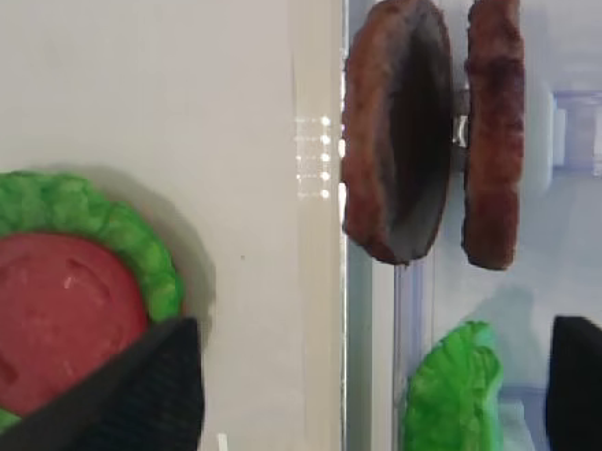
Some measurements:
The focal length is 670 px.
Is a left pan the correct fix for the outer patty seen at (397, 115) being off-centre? no
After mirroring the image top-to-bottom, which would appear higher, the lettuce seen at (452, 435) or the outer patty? the lettuce
